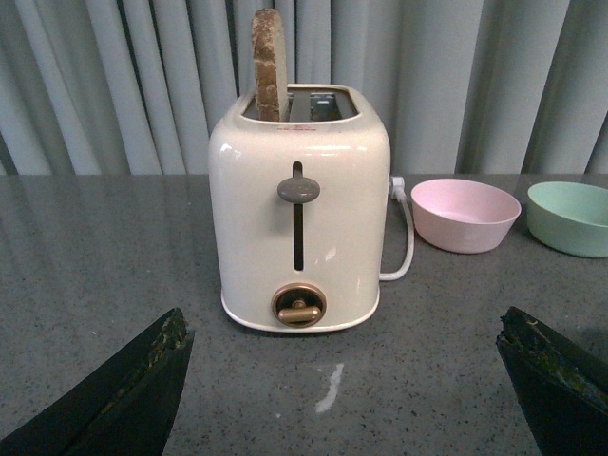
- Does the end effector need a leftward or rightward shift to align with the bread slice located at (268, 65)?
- left
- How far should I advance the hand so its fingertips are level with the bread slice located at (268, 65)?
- 0.230 meters
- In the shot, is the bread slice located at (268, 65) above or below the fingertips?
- above
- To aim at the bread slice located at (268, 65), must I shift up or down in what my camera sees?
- up
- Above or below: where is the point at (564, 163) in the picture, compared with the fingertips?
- above
